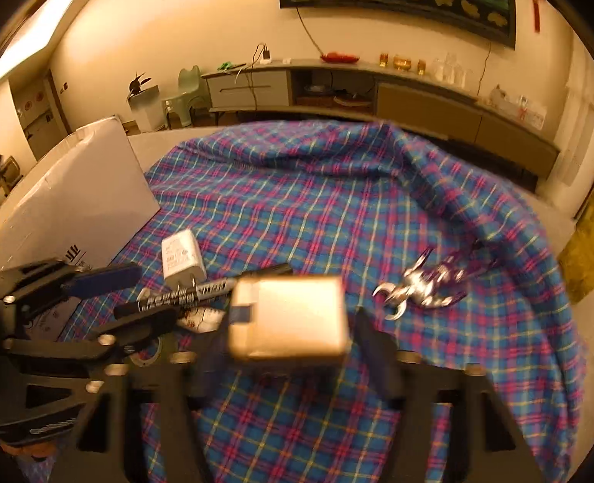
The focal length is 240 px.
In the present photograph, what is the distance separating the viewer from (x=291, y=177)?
247 mm

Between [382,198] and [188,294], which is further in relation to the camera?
[382,198]

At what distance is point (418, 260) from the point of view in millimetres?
166

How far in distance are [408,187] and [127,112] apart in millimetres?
3330

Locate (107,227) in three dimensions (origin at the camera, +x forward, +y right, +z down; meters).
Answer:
(0.186, -0.195, -0.017)

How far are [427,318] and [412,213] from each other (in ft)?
0.33

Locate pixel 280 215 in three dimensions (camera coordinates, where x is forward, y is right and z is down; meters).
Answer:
(0.213, -0.015, -0.023)

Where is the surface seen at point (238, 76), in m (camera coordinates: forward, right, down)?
(1.194, -0.364, -1.046)

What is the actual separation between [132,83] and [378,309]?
104.43 inches

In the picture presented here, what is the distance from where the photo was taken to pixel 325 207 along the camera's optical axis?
0.707 ft

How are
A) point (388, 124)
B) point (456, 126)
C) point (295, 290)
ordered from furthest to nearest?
point (456, 126), point (388, 124), point (295, 290)

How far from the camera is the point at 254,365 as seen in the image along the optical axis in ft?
0.29

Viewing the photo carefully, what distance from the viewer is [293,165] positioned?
9.69 inches

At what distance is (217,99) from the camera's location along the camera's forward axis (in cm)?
137.5

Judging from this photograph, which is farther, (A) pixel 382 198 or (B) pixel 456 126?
(B) pixel 456 126

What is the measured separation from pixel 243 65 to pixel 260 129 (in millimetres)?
1498

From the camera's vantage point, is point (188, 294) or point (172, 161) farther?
point (172, 161)

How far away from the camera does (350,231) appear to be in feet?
0.65

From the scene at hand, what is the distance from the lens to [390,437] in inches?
3.71

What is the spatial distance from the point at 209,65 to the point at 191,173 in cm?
188.7

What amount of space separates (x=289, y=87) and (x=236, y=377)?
4.741 feet

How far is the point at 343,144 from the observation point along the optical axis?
22.2cm

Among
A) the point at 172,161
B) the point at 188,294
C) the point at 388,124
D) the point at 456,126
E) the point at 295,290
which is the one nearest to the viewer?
the point at 295,290
